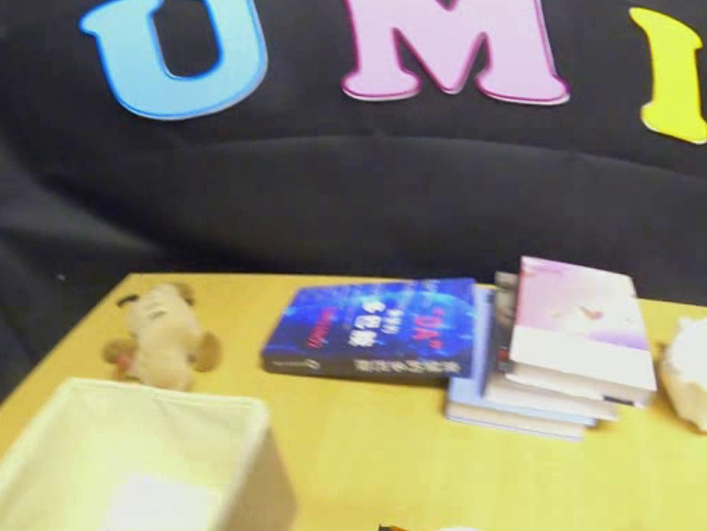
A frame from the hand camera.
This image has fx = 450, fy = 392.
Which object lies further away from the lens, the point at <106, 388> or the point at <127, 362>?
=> The point at <127, 362>.
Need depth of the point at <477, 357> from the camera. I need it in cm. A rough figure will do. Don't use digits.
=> Forty-nine centimetres.
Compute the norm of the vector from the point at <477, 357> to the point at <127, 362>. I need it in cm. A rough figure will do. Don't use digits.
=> Forty-five centimetres.
